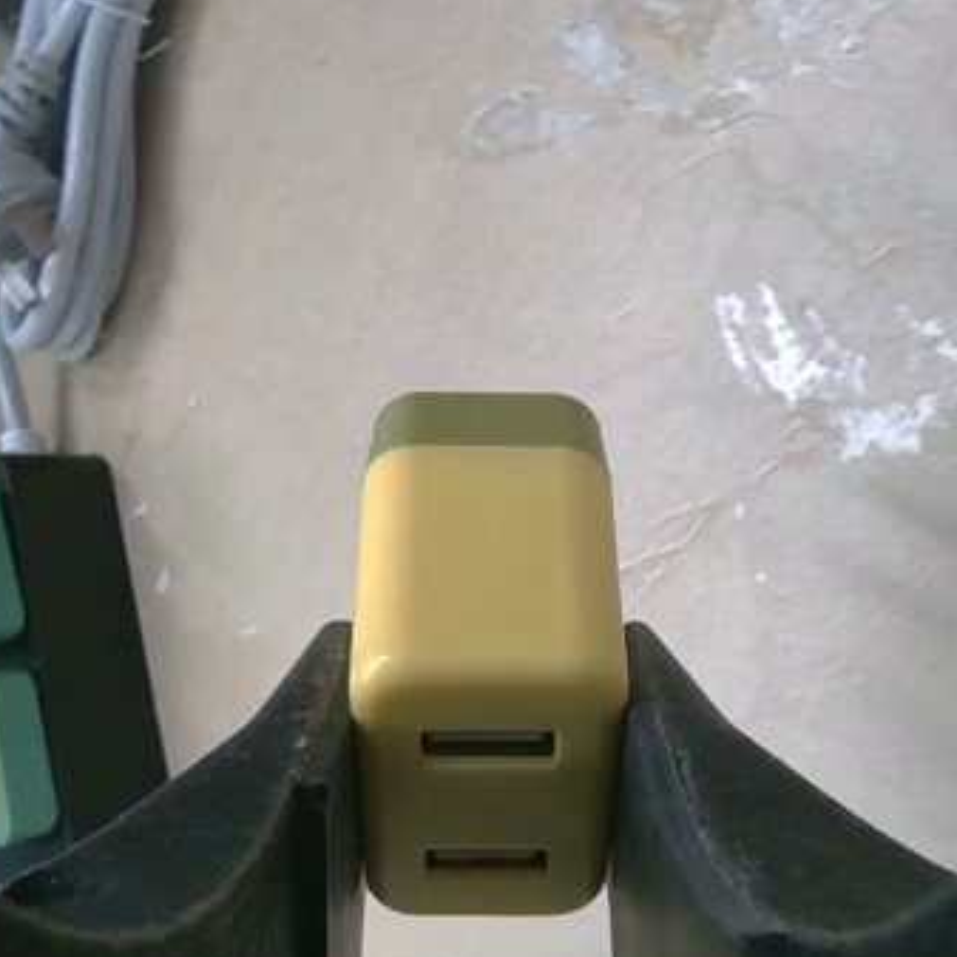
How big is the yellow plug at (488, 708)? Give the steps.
Physical size ≈ 5.4 cm
Endpoints: (488, 396), (488, 912)
Apparent size = 912 - 396 = 516 px
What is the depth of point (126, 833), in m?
0.084
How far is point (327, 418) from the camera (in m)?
0.285
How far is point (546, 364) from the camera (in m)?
0.243
